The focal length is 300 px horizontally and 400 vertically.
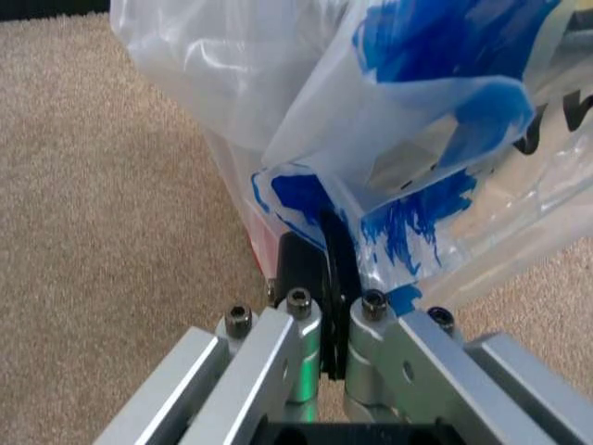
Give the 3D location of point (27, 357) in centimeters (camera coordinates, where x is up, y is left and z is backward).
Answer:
(-9.1, 24.7, -27.8)

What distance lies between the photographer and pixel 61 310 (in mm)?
296

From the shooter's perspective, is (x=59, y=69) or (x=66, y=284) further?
(x=59, y=69)

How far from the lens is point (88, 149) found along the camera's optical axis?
0.37 meters

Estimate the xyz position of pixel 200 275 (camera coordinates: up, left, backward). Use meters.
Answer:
(-0.040, 0.100, -0.320)

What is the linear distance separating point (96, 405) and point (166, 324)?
7.4cm

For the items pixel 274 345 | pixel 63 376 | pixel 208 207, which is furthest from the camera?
pixel 208 207

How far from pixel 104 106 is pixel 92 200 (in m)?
0.11

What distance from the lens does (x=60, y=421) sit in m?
0.26

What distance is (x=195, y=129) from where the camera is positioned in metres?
0.39

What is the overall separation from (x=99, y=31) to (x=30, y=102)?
0.12 meters

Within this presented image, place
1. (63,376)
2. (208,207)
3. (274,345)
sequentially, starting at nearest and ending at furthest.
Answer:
1. (274,345)
2. (63,376)
3. (208,207)

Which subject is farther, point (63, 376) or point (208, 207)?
point (208, 207)

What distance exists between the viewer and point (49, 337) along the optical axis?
0.28 m

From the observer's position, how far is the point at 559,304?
331 mm

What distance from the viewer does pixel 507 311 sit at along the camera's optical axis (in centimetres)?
32.4

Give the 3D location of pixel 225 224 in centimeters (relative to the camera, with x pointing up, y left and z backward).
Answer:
(0.1, 7.9, -34.5)

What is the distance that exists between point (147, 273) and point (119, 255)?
35 millimetres

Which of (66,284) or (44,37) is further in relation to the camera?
(44,37)

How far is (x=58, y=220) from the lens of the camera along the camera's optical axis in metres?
0.33

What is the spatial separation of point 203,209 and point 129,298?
0.339 ft

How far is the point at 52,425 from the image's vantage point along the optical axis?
25.7 centimetres

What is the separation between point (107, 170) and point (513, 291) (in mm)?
481
